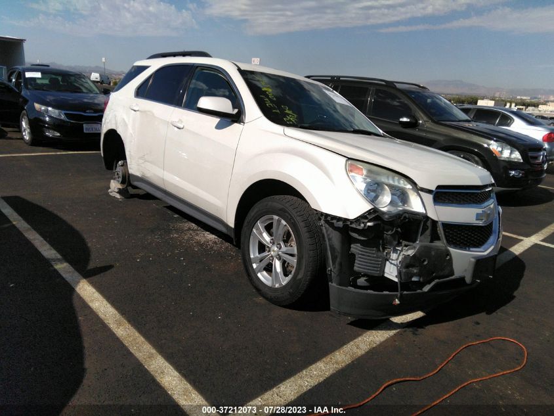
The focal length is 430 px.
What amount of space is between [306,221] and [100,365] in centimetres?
153

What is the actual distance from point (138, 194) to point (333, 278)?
416 centimetres

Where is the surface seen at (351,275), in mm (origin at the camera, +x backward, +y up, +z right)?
(-2756, -432, 481)

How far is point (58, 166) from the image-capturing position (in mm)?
7645

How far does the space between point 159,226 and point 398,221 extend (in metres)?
3.03

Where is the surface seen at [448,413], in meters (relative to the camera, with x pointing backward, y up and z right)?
(-2.32, -1.11, 0.93)

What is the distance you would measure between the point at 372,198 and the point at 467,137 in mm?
5165

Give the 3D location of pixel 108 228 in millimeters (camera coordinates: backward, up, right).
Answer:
(-4670, -222, -1842)

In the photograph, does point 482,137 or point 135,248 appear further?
point 482,137

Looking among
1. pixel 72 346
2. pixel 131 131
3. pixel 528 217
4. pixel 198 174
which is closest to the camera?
pixel 72 346

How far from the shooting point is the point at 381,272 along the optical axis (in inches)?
107

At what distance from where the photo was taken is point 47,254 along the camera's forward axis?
387 centimetres

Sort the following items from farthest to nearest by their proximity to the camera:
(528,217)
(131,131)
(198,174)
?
(528,217)
(131,131)
(198,174)

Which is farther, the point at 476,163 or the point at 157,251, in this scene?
the point at 476,163

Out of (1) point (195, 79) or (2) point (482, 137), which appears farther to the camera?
(2) point (482, 137)

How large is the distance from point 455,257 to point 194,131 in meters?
2.47

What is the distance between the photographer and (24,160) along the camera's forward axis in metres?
7.91

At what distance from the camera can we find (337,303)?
2.79 m

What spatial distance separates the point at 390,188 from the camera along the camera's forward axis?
2.75m

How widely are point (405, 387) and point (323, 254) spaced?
0.93m

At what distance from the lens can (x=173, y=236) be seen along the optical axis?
4.55 m

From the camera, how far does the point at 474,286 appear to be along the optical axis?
2.95m

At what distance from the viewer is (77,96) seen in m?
9.46
